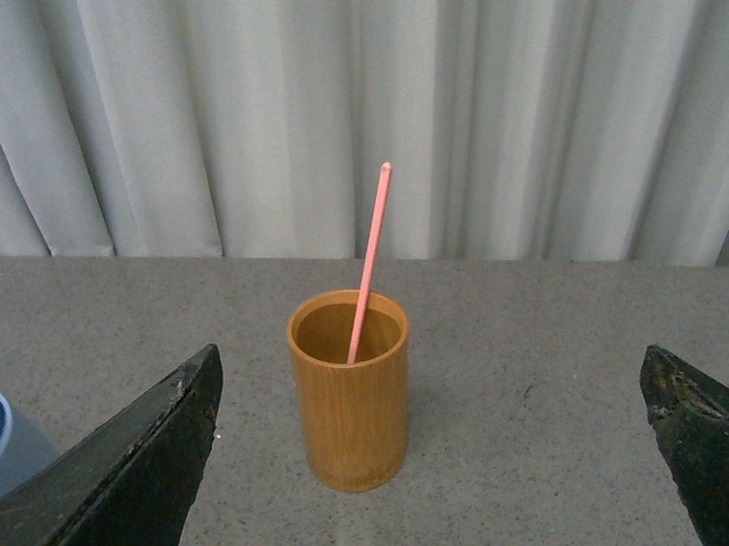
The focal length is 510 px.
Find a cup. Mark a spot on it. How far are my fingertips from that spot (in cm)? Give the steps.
Where the fingertips would meet: pixel (420, 359), depth: about 10.0 cm
Cup: pixel (352, 404), depth: about 32.8 cm
Forward = object depth - fingertip depth = 32.8 - 10.0 = 22.8 cm
Right of the fingertips: about -2.6 cm
Down from the fingertips: about 8.0 cm
Total distance = sqrt(forward^2 + right^2 + down^2) = sqrt(22.8^2 + (-2.6)^2 + 8.0^2) = 24.3 cm
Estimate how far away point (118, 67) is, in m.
0.523
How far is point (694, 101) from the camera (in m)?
0.589
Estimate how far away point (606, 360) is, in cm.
49.6
